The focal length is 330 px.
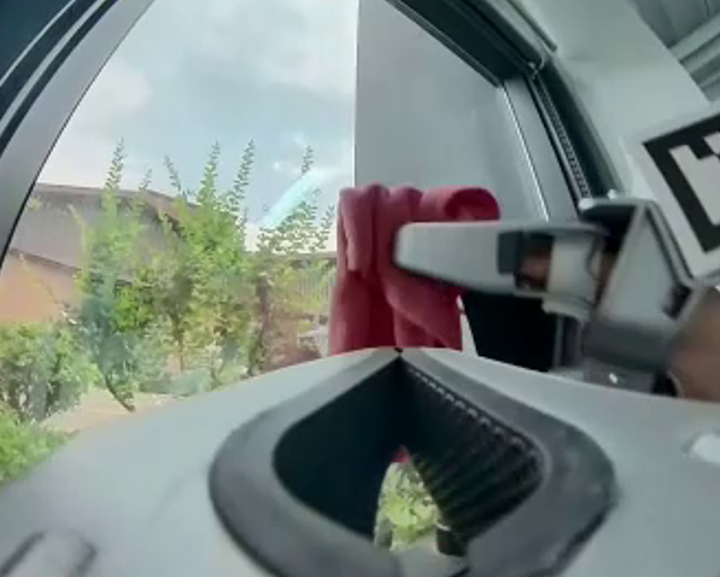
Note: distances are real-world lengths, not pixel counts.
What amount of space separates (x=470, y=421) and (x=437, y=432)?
0.02 m

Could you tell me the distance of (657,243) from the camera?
91 millimetres

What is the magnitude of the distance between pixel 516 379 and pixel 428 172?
37.10 inches

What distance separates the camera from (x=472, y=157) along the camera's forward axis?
77.1cm

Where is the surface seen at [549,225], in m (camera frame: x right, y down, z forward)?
(0.079, -0.023, 0.125)

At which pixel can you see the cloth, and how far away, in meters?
(390, 267), 0.183 meters

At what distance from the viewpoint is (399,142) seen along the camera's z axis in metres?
1.11

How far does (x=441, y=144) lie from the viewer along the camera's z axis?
89.9 cm

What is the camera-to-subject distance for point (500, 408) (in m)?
0.08

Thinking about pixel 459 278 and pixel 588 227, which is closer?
pixel 588 227

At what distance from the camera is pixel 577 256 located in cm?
11.9

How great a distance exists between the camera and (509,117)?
0.65 metres

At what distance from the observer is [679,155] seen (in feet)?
0.28

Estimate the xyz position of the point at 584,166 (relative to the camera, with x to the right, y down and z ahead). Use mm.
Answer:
(411, -201, 496)

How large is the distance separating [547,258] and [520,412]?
0.08 meters

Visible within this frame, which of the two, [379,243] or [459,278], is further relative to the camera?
[379,243]

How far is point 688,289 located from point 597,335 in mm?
35

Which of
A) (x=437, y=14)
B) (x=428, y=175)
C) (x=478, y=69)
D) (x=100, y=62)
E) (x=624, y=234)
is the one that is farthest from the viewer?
(x=428, y=175)
